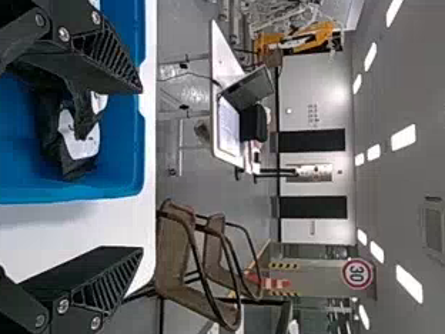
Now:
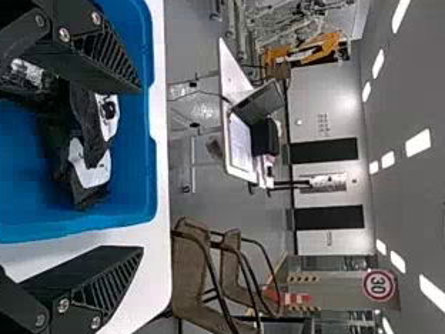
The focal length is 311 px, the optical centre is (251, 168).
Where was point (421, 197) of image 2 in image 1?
[403, 191]
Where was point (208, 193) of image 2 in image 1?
[195, 176]
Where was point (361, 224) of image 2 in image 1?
[344, 215]
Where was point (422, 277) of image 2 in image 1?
[399, 267]
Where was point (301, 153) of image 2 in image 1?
[289, 142]
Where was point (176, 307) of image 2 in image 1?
[159, 286]
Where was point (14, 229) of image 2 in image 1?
[5, 191]
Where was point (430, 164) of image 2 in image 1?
[413, 160]
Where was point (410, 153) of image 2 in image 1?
[395, 147]
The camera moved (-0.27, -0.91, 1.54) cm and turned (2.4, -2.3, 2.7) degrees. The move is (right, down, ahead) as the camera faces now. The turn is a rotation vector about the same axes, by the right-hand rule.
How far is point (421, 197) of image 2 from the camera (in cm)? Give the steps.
In image 1: (403, 191)
Lens distortion: small
Without the rotation = (403, 191) rotated by (-2.4, 2.3, -2.7) degrees = (421, 197)
Disparity in x = 421 - 421 = 0 px, too small to triangulate
Estimated depth ≈ 513.7 cm
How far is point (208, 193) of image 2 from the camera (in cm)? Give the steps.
In image 1: (195, 176)
Lens distortion: small
Without the rotation = (195, 176) rotated by (-2.4, 2.3, -2.7) degrees = (208, 191)
Disparity in y = 191 - 193 = -2 px, too small to triangulate
Estimated depth ≈ 311.6 cm
